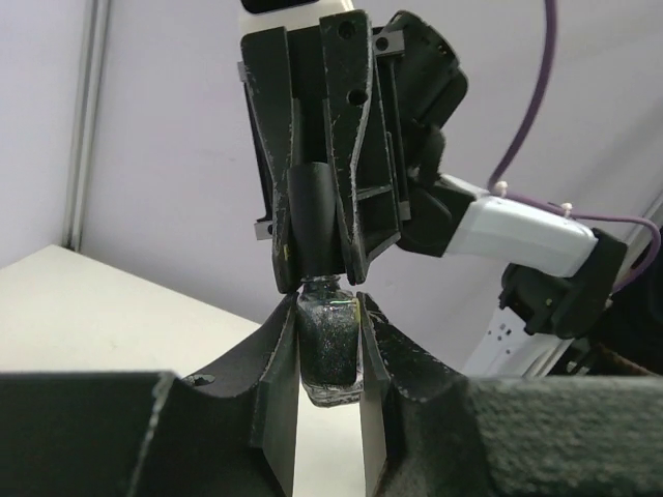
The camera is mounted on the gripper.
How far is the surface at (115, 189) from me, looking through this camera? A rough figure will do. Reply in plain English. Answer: The distance from the camera to the surface at (115, 189) is 82 cm.
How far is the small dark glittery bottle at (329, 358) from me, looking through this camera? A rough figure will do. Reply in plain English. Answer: The distance from the camera to the small dark glittery bottle at (329, 358) is 12 cm.
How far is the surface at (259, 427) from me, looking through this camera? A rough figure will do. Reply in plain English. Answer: The distance from the camera to the surface at (259, 427) is 7 cm.
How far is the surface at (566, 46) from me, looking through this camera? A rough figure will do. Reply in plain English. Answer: The distance from the camera to the surface at (566, 46) is 62 cm.
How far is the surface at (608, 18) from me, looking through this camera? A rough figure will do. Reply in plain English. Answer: The distance from the camera to the surface at (608, 18) is 60 cm.
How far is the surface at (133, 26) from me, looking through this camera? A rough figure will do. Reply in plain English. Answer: The distance from the camera to the surface at (133, 26) is 69 cm.
